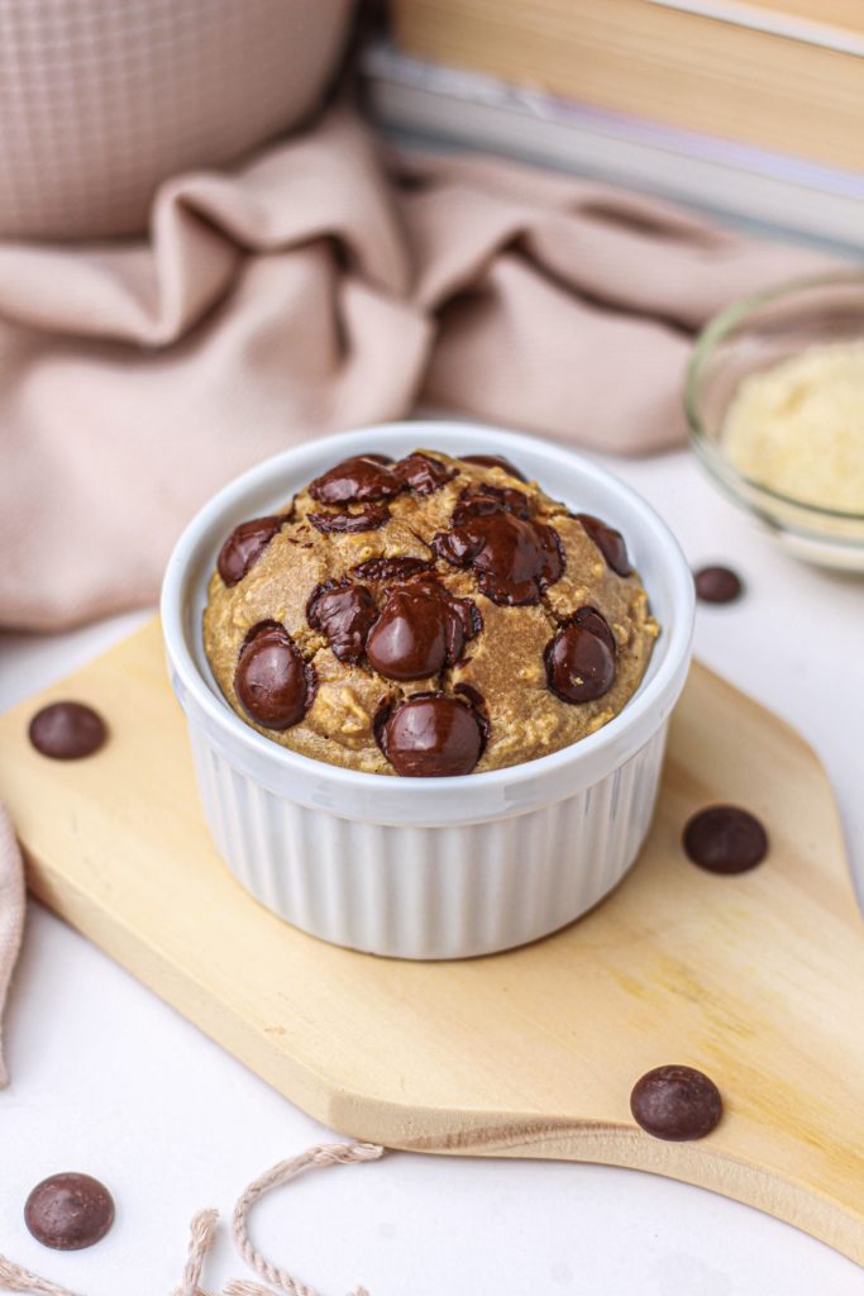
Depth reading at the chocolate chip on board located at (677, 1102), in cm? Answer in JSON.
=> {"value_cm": 38.1}
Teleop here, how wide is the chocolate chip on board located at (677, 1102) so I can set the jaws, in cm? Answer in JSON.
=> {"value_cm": 1.6}
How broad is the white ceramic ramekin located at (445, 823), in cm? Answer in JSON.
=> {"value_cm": 9.5}
